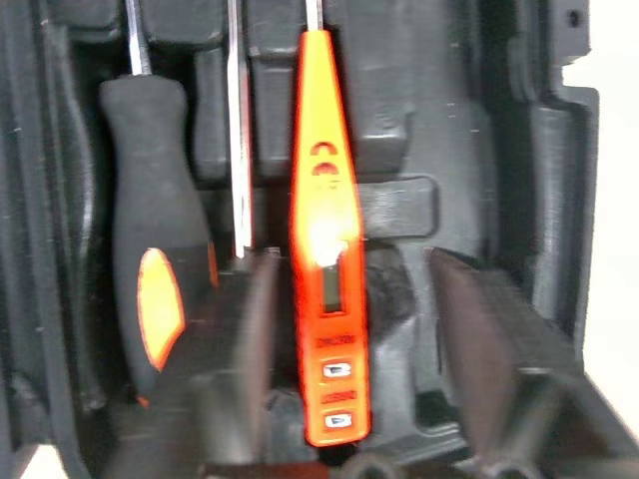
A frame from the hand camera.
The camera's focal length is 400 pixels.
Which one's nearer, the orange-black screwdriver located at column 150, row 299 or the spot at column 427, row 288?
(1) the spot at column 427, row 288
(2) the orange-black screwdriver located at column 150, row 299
2
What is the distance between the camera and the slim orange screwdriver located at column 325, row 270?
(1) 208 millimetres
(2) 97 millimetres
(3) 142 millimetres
2
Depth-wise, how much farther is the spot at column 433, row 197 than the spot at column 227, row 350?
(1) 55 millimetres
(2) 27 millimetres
1
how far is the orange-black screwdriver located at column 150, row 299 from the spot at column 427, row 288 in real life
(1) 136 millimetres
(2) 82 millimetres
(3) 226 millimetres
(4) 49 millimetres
2
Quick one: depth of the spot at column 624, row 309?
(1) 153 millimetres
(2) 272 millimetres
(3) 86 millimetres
1
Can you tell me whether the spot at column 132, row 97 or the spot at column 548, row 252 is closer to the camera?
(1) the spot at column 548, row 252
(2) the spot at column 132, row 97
2
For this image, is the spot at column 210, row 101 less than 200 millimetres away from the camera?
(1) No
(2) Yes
2
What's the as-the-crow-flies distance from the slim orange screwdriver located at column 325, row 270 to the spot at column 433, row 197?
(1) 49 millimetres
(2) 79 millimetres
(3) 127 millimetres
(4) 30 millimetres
1
